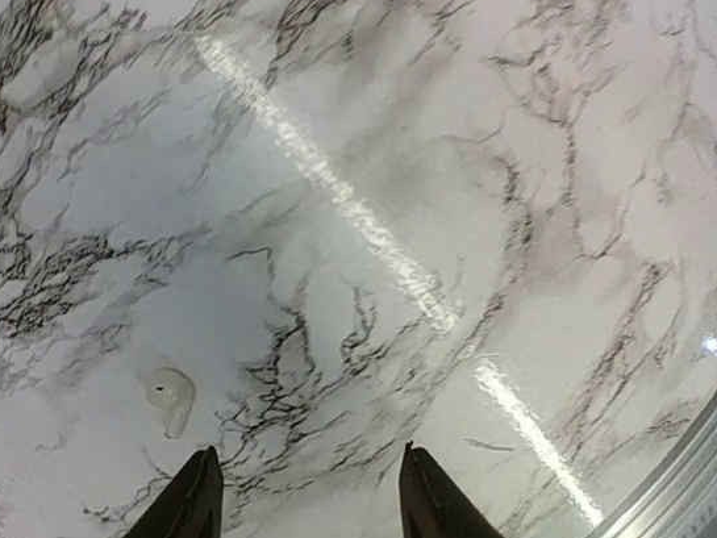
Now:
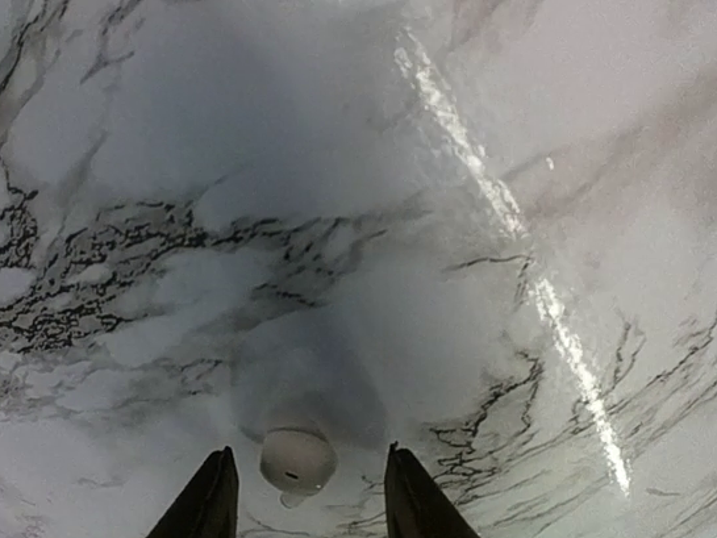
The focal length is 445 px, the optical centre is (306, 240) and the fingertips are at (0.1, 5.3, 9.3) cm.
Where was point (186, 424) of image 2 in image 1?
[105, 375]
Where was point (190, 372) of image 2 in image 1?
[106, 335]
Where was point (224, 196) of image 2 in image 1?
[121, 230]
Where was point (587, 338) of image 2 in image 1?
[328, 297]
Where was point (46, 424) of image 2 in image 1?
[19, 395]
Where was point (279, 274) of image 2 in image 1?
[147, 269]
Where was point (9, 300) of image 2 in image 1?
[8, 301]
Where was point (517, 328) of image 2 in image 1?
[277, 292]
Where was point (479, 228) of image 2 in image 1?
[238, 236]
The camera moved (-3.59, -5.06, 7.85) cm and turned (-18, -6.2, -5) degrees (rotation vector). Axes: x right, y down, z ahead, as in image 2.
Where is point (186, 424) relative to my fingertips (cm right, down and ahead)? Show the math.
Match in image 1: (105, 375)
Lens distortion: significant, but it mostly cancels in the depth
Without the rotation = (105, 375) rotated by (18, 6.2, 5) degrees = (163, 214)
Disparity in y = 214 - 424 = -210 px
Pixels from centre = 214 - 240 = -26 px
Depth = (focal length · move down - pixels from centre · move ahead) / disparity = (445 · (-5.06) - (-26) · 7.85) / (-210) = (-2251.7 - (-204.1)) / (-210) = -2047.6 / (-210) = 9.8 cm
Right of the camera ≈ -2.9 cm
Down from the camera ≈ 4.4 cm
From the fingertips = (right, down, depth) - fingertips = (-2.9, 4.4, 9.8) - (0.1, 5.3, 9.3) = (-3.0, -0.9, 0.5) cm
Between the fingers? maybe
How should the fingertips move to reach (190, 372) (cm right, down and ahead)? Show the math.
Match in image 1: (106, 335)
Lens distortion: significant, but it mostly cancels in the depth
Without the rotation = (106, 335) rotated by (18, 6.2, 5) degrees = (162, 178)
Disparity in y = 178 - 372 = -194 px
Pixels from centre = 178 - 240 = -62 px
Depth = (focal length · move down - pixels from centre · move ahead) / disparity = (445 · (-5.06) - (-62) · 7.85) / (-194) = (-2251.7 - (-486.7)) / (-194) = -1765 / (-194) = 9.1 cm
Right of the camera ≈ -2.5 cm
Down from the camera ≈ 2.8 cm
From the fingertips = (right, down, depth) - fingertips = (-2.5, 2.8, 9.1) - (0.1, 5.3, 9.3) = (-2.6, -2.5, -0.2) cm
Between the fingers? no
